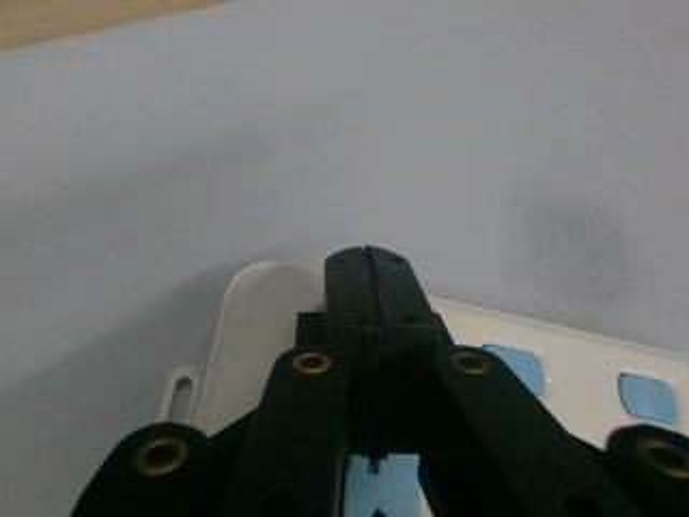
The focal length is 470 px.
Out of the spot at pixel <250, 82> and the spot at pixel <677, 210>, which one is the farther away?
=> The spot at pixel <677, 210> is deeper.
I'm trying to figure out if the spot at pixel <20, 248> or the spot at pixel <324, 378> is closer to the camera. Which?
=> The spot at pixel <324, 378>, it seems.
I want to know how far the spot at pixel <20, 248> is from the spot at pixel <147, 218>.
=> 35 mm or so.
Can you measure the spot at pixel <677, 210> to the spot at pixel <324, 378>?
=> Roughly 217 mm.
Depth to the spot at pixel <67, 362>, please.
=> It's roughly 118 mm from the lens.
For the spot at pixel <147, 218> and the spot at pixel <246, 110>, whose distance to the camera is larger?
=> The farther one is the spot at pixel <246, 110>.
